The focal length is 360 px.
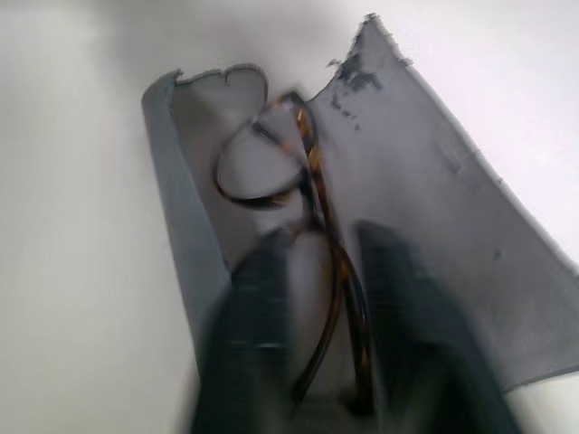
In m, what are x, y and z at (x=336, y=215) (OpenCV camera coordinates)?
(0.020, 0.000, 0.131)

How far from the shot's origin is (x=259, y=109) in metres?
0.16

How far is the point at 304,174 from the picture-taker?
0.470ft

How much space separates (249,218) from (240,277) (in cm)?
5.5

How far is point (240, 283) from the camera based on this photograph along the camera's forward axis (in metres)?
0.07

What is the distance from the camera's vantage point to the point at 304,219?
0.429 ft

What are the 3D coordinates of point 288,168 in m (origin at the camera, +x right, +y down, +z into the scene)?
(0.002, -0.019, 0.144)

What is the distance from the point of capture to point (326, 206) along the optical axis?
0.13 metres

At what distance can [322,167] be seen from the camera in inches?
5.67

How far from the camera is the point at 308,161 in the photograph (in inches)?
5.75

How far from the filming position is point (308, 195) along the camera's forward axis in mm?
138

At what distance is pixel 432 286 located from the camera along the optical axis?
71 millimetres

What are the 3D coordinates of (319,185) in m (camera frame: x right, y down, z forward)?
(0.014, -0.012, 0.140)
